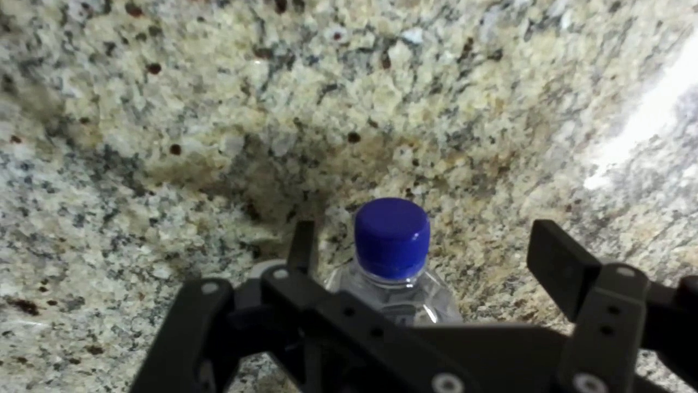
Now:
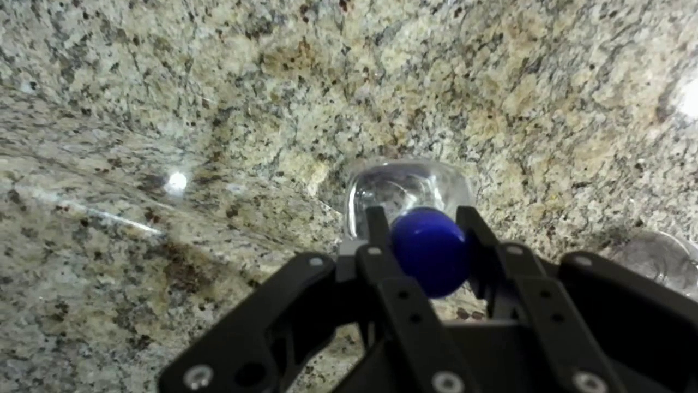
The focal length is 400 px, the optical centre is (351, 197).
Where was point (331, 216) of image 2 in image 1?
out of view
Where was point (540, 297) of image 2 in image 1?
on the gripper
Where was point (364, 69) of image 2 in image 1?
out of view
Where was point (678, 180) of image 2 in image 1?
out of view
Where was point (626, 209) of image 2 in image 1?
out of view
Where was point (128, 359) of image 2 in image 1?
out of view
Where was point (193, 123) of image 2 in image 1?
out of view
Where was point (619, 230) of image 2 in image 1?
out of view
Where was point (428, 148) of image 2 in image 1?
out of view
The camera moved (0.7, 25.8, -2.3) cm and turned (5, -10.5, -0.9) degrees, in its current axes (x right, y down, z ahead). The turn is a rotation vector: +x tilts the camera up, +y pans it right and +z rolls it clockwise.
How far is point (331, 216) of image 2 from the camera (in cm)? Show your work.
In image 1: out of view, so can't triangulate
Depth ≈ 31.4 cm
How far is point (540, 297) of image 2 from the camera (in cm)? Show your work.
In image 1: it moves with the camera, so can't triangulate
Depth ≈ 9.8 cm
